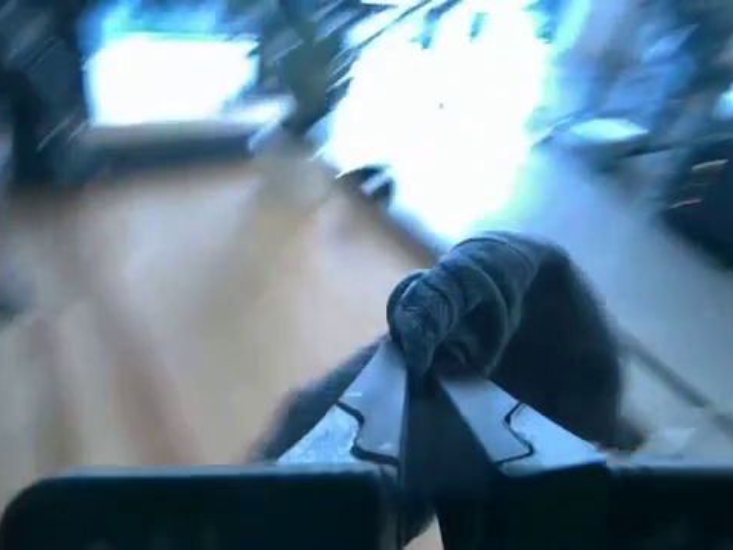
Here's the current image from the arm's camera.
Need the farther of the surface at (327, 462) and the surface at (26, 350) from the camera.
Answer: surface at (26, 350)
Would you say the surface at (231, 451) sits under 20 centimeters away from the camera? Yes or no?
Answer: No
The surface at (651, 145) — depth in cm? Number only.
Answer: 276.4
Of the surface at (34, 387) and the surface at (341, 304), which has the smaller depth?
Answer: surface at (34, 387)
